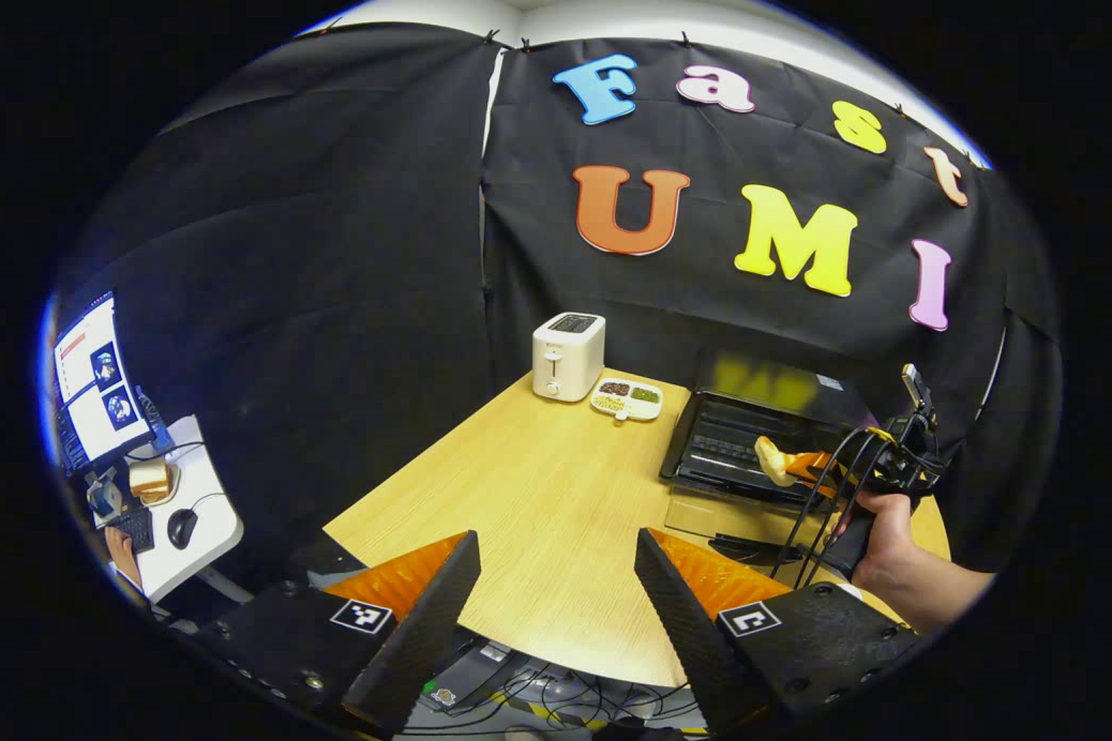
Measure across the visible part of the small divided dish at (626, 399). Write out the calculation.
True size ≈ 16.4 cm
Opposite edges: (593, 392), (661, 409)
Apparent size = √((661 − 593)² + (409 − 392)²) = 70 px
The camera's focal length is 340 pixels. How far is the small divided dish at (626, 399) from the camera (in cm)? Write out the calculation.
Depth = focal length × true size ÷ apparent size = 340 × 16.4 ÷ 70 = 79.7 cm
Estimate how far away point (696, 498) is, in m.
0.520
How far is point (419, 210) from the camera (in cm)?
67.5
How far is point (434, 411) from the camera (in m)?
0.940
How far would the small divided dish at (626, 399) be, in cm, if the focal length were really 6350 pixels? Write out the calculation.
Depth = focal length × true size ÷ apparent size = 6350 × 16.4 ÷ 70 = 1487.7 cm
